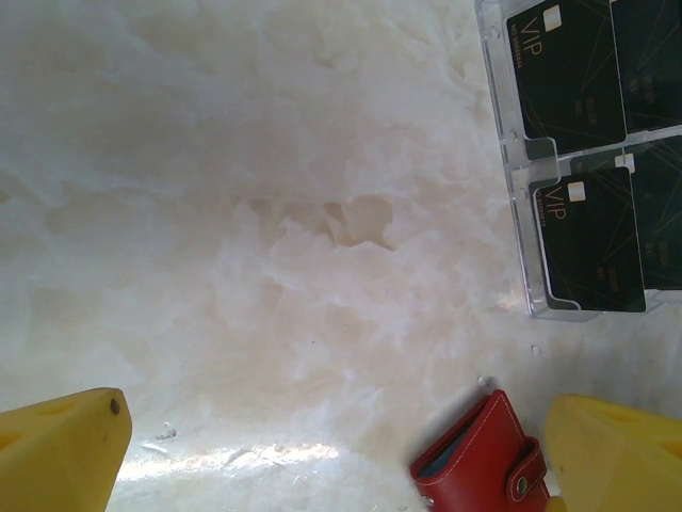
### In the direction the gripper is pointing, how far off is the black credit card at (647, 27)?
1: 174 mm
2: 98 mm
3: 311 mm
1

### fingers to the pocketed card at (562, 43) how far
1: 500 mm
2: 1038 mm
3: 241 mm
4: 2152 mm
3

### If I want the fingers aimed exactly at the card holder at (484, 464), how do I shift them without going forward?
1: 83 mm left / 134 mm down
2: 83 mm right / 134 mm down
3: 83 mm right / 134 mm up
4: 83 mm left / 134 mm up
2

### Is the black credit card at (647, 27) left or right of the gripper, and by how much?
1: 158 mm right
2: 158 mm left
1

### For alignment with the black credit card at (647, 27), how much vertical motion in the tool frame does the gripper need?
1: 85 mm down
2: 85 mm up
2

